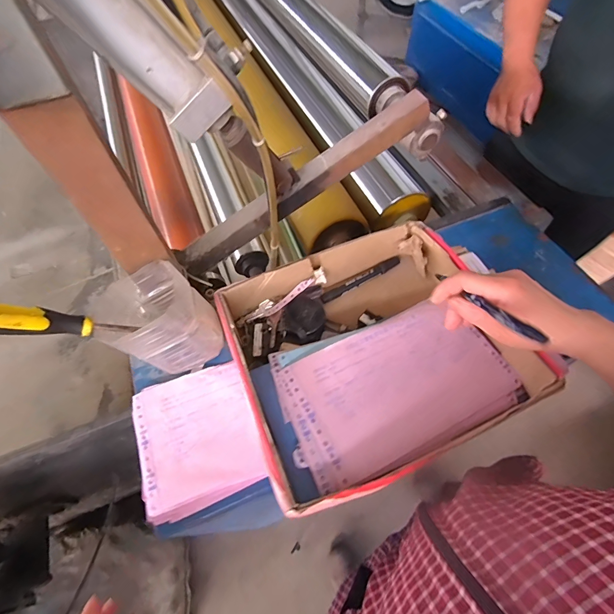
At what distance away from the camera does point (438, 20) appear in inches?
73.09

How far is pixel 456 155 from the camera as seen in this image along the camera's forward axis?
0.78 metres

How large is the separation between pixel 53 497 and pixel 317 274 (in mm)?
907

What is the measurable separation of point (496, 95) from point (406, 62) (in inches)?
72.27

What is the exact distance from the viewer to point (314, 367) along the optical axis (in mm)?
391

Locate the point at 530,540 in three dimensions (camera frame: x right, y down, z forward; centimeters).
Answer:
(13.7, 14.3, 21.4)

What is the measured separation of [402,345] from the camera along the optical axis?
1.346ft

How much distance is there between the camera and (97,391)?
1.46 m

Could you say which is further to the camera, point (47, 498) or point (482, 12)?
point (482, 12)

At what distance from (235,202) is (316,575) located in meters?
1.07

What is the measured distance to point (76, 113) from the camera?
0.25 metres

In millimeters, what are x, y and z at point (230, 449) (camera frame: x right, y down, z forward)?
(-87, 162, 396)

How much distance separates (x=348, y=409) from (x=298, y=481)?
0.09m

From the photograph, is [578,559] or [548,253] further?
[548,253]

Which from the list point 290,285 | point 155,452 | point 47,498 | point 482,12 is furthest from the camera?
point 482,12

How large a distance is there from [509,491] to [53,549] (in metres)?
1.24

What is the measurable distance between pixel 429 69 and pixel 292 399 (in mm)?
2350

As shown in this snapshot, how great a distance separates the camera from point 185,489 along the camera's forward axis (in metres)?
0.37

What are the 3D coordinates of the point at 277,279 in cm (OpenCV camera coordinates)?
(-3.9, -3.5, 44.9)

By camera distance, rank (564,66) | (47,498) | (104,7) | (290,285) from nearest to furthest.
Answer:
(104,7) < (290,285) < (564,66) < (47,498)

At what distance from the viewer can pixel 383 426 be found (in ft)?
1.21

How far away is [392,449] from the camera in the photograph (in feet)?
1.17

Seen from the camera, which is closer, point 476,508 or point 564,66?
point 476,508
